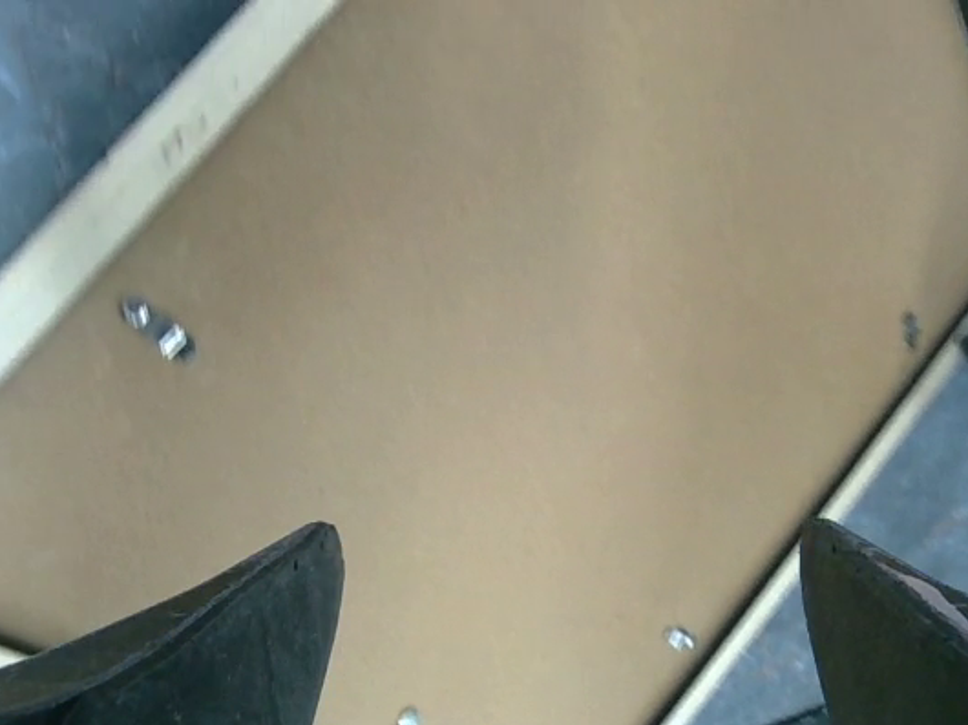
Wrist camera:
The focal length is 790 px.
- how far forward along the gripper's axis is the small metal clip at pixel (148,320) relative to the finger tips
Use cm.
- Roughly 8.9 centimetres.
- Is the target, the small metal clip at pixel (148,320), left or right of where the fingers are?
- From what I can see, left.
